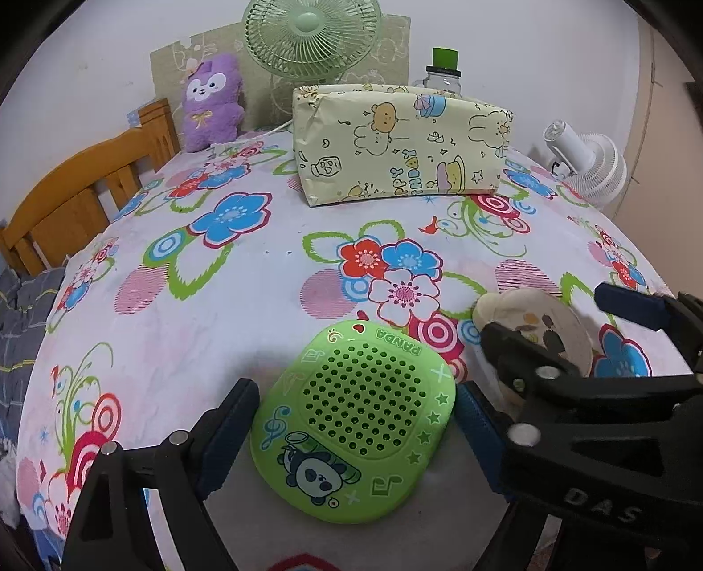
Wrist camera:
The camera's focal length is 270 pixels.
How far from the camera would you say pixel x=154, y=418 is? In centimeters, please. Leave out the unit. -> 10.2
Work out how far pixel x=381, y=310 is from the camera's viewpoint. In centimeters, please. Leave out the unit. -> 15.0
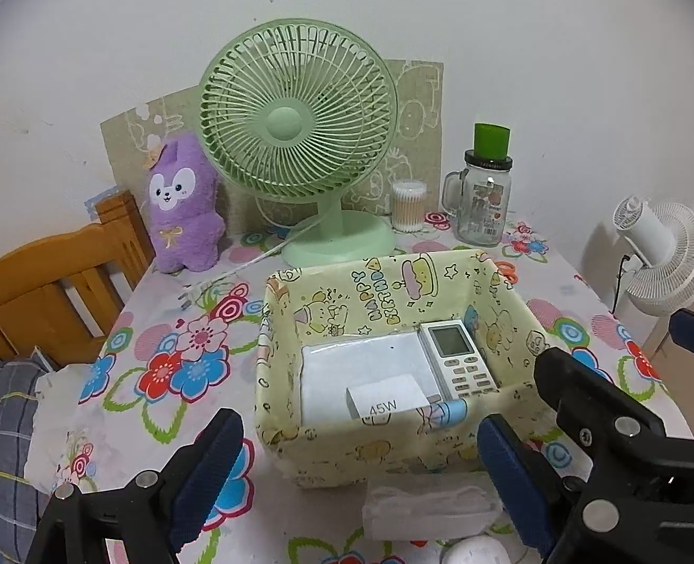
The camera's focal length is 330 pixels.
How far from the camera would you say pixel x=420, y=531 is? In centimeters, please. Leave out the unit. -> 15.8
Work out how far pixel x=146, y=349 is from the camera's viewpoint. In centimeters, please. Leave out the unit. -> 35.2
